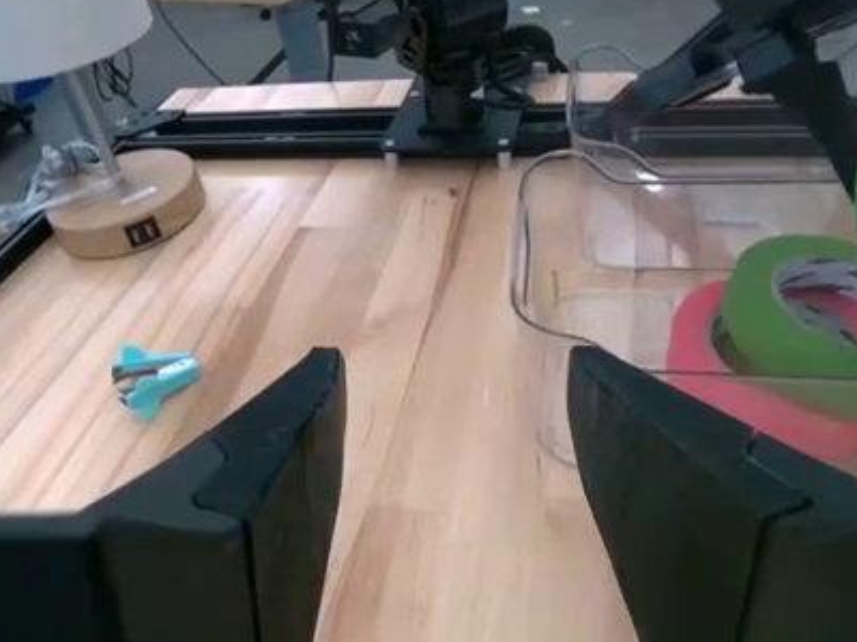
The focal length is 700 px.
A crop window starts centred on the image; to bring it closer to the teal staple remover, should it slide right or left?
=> Left.
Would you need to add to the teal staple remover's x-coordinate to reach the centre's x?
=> Yes.
